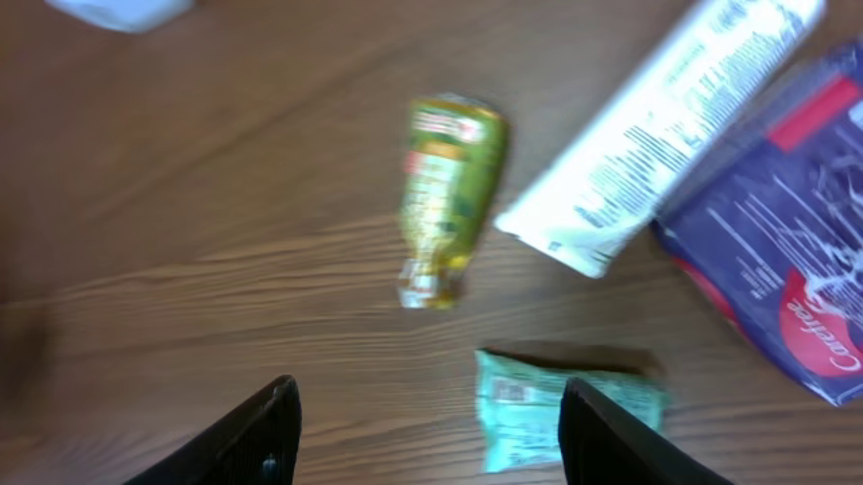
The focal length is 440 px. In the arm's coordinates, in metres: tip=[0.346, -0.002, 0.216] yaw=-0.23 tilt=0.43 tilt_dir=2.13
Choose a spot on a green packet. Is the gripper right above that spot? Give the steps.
Green packet: at (519, 388)
Where the gripper would land: (527, 252)
Offset right in the picture ≈ 0.000 m
Offset up in the picture ≈ -0.090 m
Picture right, in the arm's axes = (cos(yaw), sin(yaw)) = (cos(-0.23), sin(-0.23)) = (0.974, -0.228)
Picture up, in the arm's axes = (-sin(yaw), cos(yaw)) = (0.228, 0.974)
Move = offset right · picture right + offset up · picture up = 0.000 · (0.974, -0.228) + (-0.090) · (0.228, 0.974) = (-0.021, -0.088) m
Goal = tip + move = (0.346, -0.002) + (-0.021, -0.088) = (0.325, -0.090) m
Distance to move = √((-0.021)² + (-0.088)²) = 0.090 m
Lined up (within 0.02 m)? 0.090 ≥ 0.02, so no
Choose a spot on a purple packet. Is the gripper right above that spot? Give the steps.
Purple packet: at (759, 222)
Where the gripper would land: (527, 252)
Offset right in the picture ≈ 0.114 m
Offset up in the picture ≈ 0.028 m
Picture right, in the arm's axes = (cos(yaw), sin(yaw)) = (cos(-0.23), sin(-0.23)) = (0.974, -0.228)
Picture up, in the arm's axes = (-sin(yaw), cos(yaw)) = (0.228, 0.974)
Move = offset right · picture right + offset up · picture up = 0.114 · (0.974, -0.228) + 0.028 · (0.228, 0.974) = (0.117, 0.001) m
Goal = tip + move = (0.346, -0.002) + (0.117, 0.001) = (0.463, -0.001) m
Distance to move = √(0.117² + 0.001²) = 0.117 m
Lined up (within 0.02 m)? 0.117 ≥ 0.02, so no
